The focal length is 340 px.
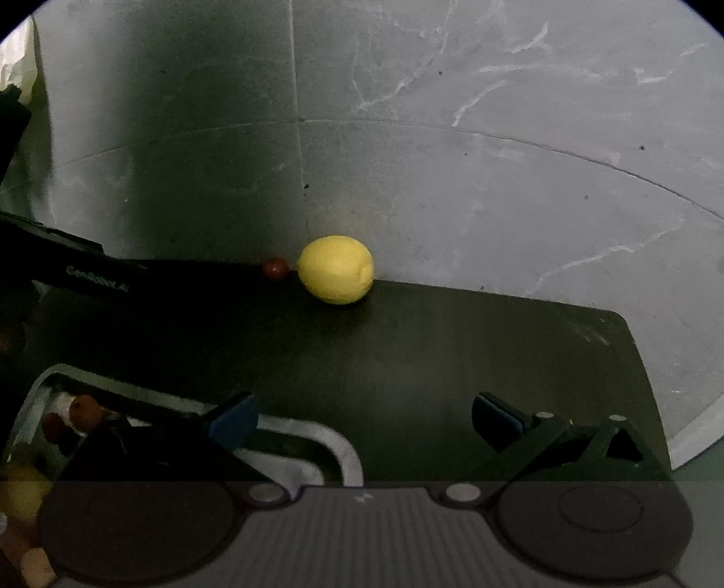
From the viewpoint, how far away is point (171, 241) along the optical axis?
283mm

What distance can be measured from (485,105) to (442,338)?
0.163 m

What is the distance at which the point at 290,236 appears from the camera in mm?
263

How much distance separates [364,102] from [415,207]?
8.3 cm

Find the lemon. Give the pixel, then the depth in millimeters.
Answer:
(336, 269), 221 millimeters

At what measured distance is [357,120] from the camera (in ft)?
0.625

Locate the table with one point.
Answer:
(453, 344)

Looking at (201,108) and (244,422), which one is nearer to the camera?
(244,422)

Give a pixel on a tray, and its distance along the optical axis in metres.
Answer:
[317,434], 0.175 metres

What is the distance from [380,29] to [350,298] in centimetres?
18.3

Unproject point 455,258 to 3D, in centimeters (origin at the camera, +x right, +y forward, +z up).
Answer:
(6.9, 25.5, 4.6)

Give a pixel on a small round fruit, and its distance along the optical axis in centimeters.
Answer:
(275,268), 27.3 centimeters

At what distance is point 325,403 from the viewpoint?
0.676ft

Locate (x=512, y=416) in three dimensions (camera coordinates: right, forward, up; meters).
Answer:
(0.049, 0.102, -0.033)

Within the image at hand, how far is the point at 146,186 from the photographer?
9.44 inches

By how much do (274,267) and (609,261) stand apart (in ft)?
0.937

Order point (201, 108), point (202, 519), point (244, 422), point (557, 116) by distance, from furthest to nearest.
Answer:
point (201, 108)
point (557, 116)
point (244, 422)
point (202, 519)

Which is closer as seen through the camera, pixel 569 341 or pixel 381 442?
pixel 381 442

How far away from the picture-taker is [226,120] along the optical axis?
7.69 inches

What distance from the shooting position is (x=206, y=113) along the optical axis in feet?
0.629

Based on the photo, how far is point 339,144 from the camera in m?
0.204
